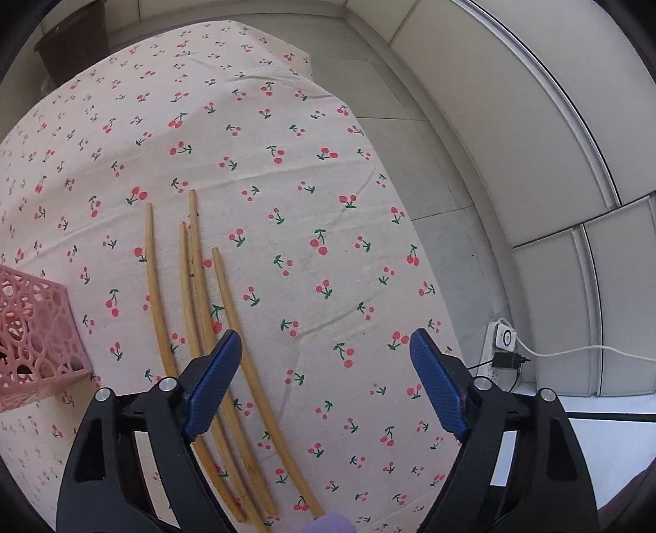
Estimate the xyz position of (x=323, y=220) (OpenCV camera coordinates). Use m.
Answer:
(-0.003, -0.033, 0.176)

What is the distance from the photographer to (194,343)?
0.133 m

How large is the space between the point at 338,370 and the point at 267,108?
213mm

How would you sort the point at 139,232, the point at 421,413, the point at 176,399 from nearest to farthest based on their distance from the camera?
the point at 176,399, the point at 139,232, the point at 421,413

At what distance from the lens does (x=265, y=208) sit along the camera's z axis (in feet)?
0.542

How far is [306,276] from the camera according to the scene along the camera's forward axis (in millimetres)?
164

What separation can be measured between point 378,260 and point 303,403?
11.3 centimetres

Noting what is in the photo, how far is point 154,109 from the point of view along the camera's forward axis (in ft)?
0.474

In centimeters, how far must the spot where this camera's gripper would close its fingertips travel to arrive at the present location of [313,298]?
3.7

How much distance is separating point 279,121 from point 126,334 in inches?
7.78

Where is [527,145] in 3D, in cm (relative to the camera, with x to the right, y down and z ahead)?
(42.9, -26.4, 36.7)

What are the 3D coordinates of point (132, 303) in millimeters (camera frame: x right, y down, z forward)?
(-126, 23, 126)

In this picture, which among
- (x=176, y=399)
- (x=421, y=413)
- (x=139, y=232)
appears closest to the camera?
(x=176, y=399)

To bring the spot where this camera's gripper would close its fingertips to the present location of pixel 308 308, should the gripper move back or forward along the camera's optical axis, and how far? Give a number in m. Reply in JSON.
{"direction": "forward", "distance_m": 0.030}

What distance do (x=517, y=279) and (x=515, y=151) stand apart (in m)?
0.324

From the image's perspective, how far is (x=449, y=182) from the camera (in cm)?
60.0

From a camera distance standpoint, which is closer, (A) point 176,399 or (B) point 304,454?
(A) point 176,399

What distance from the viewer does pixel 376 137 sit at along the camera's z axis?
0.555m

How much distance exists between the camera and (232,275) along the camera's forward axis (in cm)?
15.0

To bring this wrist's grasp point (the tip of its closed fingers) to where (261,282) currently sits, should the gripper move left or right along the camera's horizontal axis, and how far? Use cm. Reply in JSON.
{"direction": "left", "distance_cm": 4.1}

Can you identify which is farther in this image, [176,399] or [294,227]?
[294,227]

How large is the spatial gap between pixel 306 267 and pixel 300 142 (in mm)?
102

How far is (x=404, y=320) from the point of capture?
0.178 meters

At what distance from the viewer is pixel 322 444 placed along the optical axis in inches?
5.60

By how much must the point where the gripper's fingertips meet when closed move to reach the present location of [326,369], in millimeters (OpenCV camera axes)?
(0, 31, 25)

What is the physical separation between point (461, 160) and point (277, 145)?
61.2 centimetres

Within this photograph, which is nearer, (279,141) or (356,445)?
(356,445)
